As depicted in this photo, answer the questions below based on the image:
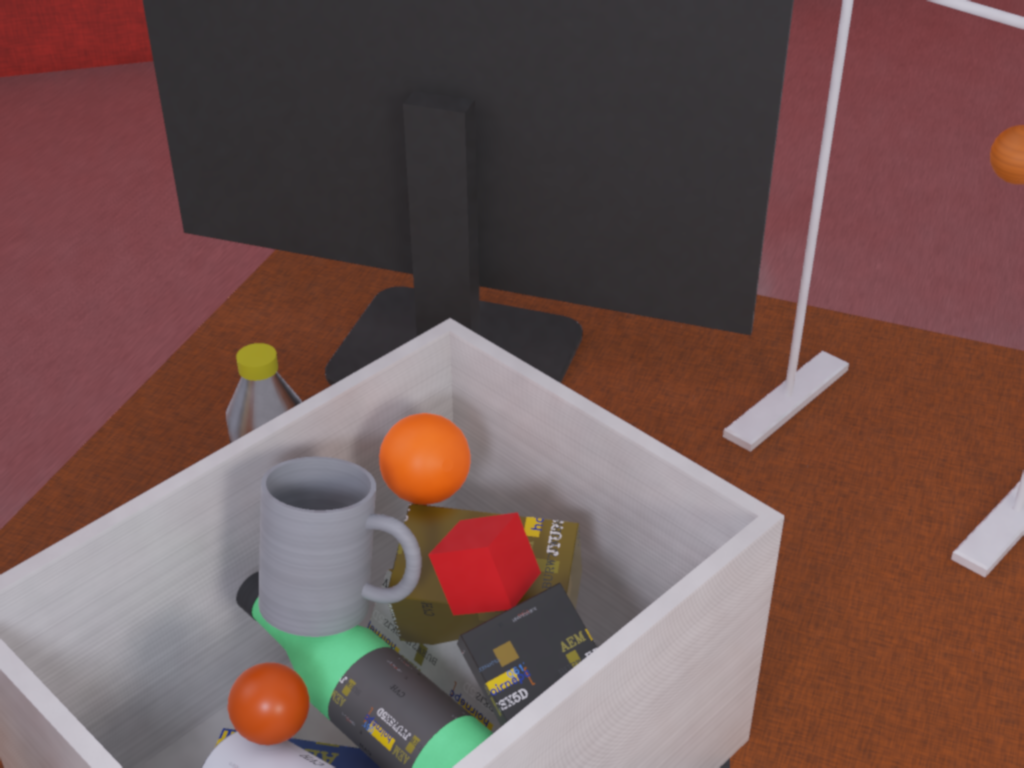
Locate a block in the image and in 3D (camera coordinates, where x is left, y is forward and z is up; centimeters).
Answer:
(485, 564), at (1.6, 84.8, -11.1)

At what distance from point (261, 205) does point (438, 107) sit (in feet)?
0.79

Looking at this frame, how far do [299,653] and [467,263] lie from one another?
45.7cm

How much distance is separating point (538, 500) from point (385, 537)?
12.7cm

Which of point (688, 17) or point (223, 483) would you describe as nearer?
point (223, 483)

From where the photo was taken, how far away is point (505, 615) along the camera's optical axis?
84.3 cm

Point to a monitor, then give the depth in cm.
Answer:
(485, 153), 119.3 cm

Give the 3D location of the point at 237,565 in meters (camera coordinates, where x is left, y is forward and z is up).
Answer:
(0.189, 0.950, -0.125)

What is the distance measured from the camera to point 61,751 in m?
0.74

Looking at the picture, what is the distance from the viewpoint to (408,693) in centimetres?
84.6

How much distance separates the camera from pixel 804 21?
363.7cm

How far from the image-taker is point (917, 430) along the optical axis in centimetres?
125.5

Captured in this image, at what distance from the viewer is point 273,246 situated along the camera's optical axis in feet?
4.37

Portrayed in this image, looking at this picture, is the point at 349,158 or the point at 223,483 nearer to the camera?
the point at 223,483

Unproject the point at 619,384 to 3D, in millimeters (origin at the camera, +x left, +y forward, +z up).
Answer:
(-102, 1310, 0)

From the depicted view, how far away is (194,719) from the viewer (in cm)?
99.0

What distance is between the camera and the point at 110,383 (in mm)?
2440

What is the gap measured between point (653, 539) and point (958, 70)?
110.19 inches

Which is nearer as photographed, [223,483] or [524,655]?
[524,655]
